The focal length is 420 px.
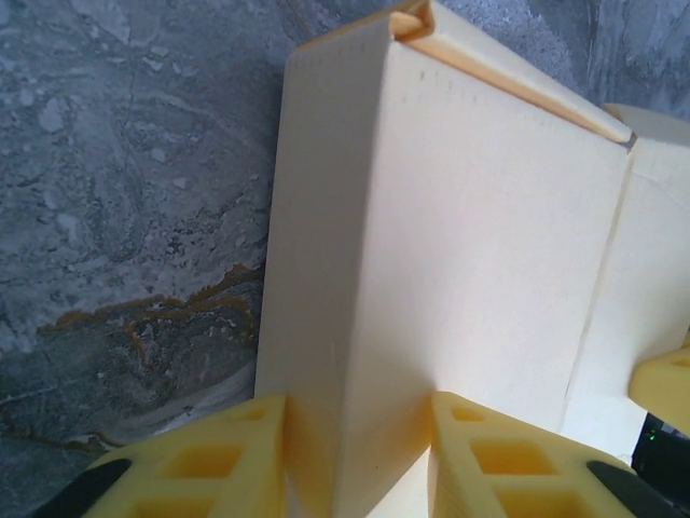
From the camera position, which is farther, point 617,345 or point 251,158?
point 617,345

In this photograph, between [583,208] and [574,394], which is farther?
[574,394]

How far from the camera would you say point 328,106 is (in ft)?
0.252

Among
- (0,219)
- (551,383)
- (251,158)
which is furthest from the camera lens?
(551,383)

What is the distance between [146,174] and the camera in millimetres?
84

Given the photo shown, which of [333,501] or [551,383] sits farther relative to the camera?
[551,383]

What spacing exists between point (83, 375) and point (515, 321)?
3.83 inches

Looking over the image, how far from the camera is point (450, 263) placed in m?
0.084

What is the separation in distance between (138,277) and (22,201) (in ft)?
0.078

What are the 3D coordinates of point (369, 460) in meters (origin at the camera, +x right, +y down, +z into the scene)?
(0.004, 0.038, 0.079)

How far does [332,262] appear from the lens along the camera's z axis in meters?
0.076

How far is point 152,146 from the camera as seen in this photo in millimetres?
84

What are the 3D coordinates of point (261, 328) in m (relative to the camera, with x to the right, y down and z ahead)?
(-0.021, 0.017, 0.102)

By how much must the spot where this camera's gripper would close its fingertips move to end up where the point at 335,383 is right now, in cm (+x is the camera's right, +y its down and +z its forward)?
(-0.4, -1.3, -1.8)

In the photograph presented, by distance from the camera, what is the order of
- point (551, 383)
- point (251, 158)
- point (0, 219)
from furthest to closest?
point (551, 383)
point (251, 158)
point (0, 219)

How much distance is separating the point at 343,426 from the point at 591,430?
11.7cm

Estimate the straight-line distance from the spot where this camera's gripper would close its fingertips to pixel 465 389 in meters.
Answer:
0.026

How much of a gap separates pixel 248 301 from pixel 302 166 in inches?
1.52

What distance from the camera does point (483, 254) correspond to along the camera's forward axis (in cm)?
9.1

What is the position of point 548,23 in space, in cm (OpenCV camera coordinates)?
(8.7, -10.3, 18.3)

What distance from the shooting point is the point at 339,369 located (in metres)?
0.074

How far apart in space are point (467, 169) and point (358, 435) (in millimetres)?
54

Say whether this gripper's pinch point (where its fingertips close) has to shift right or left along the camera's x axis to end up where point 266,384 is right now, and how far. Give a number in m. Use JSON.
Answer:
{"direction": "left", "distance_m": 0.021}

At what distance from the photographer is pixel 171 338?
0.093 m

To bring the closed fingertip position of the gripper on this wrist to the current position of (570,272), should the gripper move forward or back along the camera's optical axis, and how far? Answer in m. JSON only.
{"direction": "forward", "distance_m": 0.026}

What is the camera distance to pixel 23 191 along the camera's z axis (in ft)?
0.234

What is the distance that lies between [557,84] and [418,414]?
7.9 cm
